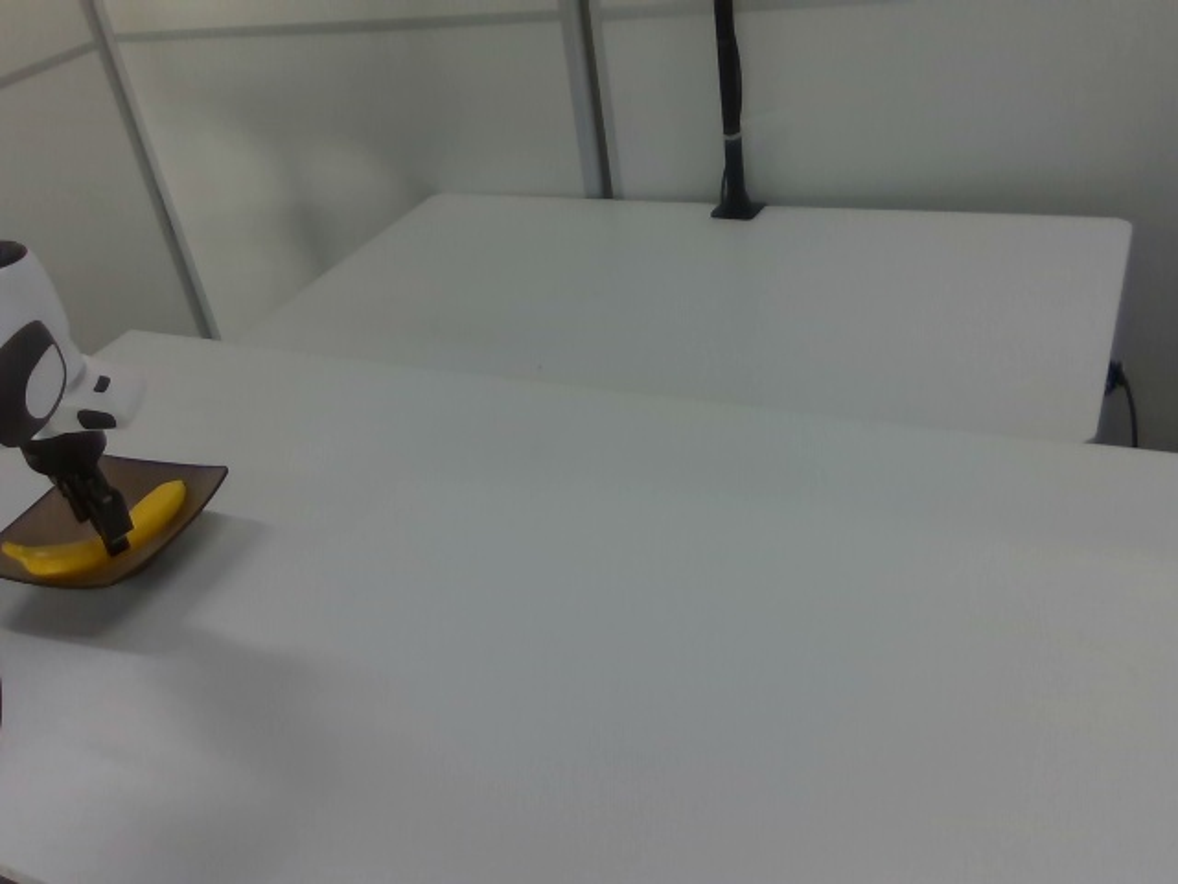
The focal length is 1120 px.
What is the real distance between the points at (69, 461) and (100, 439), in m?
0.04
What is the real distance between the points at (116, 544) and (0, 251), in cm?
34.0
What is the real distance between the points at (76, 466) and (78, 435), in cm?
3.5
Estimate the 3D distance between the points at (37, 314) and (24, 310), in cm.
1.7
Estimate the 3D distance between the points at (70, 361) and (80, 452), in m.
0.10
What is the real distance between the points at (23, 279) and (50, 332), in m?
0.06
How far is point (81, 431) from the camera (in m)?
1.05
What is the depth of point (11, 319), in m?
0.92
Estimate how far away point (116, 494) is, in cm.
108.4
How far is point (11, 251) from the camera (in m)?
0.94
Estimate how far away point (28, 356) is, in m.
0.91
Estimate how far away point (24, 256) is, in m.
0.94
